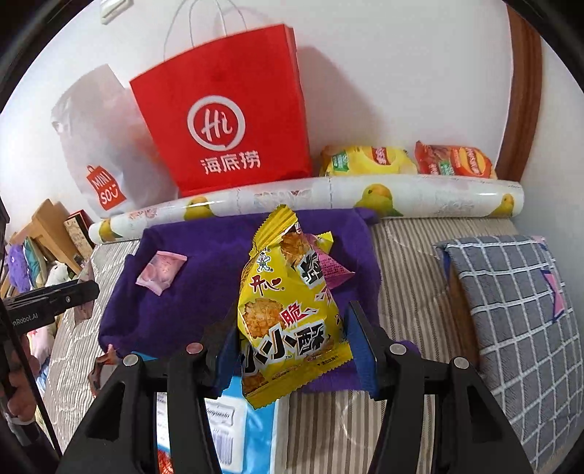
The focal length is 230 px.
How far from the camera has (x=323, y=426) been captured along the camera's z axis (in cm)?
15.5

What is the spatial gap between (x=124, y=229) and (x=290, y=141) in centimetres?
33.3

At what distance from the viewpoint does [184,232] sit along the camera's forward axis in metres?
0.313

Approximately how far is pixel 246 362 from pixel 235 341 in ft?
0.039

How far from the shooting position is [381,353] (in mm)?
71

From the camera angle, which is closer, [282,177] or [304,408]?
[304,408]

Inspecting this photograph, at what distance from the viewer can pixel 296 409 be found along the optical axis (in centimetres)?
16.9

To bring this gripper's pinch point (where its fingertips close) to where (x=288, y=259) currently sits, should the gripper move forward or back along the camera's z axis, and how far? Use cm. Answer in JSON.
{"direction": "back", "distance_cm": 3.6}

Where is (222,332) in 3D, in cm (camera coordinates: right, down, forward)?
(-3.0, 3.5, 8.4)

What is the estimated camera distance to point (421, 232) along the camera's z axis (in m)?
0.288

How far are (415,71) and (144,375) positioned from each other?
19.00 inches

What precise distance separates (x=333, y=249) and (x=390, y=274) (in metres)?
0.077

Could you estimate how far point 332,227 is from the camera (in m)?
0.279

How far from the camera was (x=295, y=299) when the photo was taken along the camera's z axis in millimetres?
92

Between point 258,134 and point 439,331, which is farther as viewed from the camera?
point 258,134

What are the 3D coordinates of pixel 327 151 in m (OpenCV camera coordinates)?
(0.054, -0.166, 0.361)

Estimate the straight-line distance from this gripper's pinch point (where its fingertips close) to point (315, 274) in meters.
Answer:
0.042

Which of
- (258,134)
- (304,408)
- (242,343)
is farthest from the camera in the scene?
(258,134)

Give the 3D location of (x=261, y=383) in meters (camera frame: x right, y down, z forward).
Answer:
(-0.016, 0.062, 0.089)

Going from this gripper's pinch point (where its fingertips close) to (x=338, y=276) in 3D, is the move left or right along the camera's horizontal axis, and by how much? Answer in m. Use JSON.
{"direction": "right", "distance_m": 0.038}

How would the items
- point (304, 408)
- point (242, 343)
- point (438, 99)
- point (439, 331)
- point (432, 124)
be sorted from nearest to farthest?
point (242, 343), point (304, 408), point (439, 331), point (438, 99), point (432, 124)

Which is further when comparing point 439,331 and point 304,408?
point 439,331

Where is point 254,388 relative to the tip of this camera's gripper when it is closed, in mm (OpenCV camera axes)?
(-21, 29, -41)

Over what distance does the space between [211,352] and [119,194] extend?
39.2 cm

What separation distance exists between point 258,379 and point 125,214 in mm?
402

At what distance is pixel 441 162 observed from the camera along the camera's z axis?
0.318m

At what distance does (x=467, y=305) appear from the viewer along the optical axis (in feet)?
0.582
